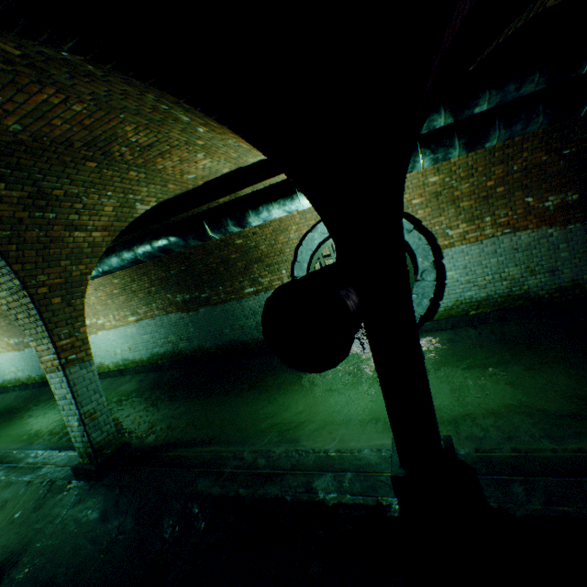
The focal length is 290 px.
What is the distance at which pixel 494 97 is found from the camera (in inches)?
142

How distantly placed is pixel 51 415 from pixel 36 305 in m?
8.81

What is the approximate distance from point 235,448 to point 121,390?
792cm

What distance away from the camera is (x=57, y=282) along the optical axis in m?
4.39

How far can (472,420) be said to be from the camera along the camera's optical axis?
4203 millimetres

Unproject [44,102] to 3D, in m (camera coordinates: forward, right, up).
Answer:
(2.54, -2.16, 1.66)

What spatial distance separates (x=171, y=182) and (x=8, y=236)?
7.58 feet

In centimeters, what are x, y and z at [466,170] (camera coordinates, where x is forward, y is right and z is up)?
(610, 359, 256)

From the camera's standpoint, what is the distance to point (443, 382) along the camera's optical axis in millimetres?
5688

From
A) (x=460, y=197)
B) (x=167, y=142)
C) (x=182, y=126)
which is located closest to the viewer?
(x=182, y=126)

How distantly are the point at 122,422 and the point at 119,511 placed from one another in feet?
15.2

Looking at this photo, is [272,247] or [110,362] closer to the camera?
[272,247]

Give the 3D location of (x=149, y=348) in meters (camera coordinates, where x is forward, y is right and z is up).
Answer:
(10.70, -5.23, -2.02)

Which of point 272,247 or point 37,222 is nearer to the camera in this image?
point 37,222

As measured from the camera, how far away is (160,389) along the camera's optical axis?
9438mm

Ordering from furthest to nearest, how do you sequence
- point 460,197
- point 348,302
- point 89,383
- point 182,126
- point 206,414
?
point 206,414 > point 460,197 > point 89,383 > point 182,126 > point 348,302

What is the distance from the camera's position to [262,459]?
4.02m

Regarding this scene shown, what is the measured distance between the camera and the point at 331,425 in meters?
5.01

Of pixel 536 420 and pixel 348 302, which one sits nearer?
pixel 348 302

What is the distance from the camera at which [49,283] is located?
14.1 ft

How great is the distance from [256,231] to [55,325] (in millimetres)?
4802

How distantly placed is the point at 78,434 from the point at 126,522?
1.69 meters

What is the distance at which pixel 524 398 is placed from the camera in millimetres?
4590
